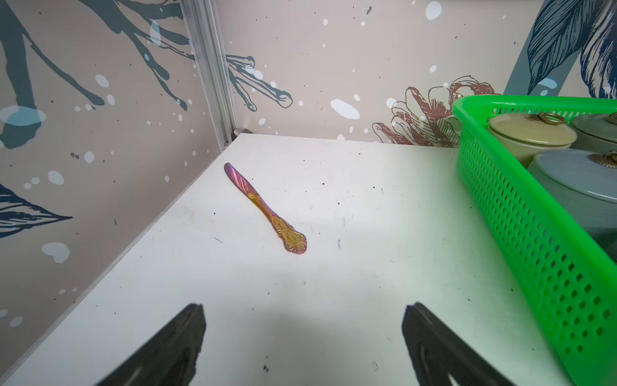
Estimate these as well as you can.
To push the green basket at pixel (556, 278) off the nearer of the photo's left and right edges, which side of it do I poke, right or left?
left
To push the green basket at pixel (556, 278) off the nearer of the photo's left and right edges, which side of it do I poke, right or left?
left
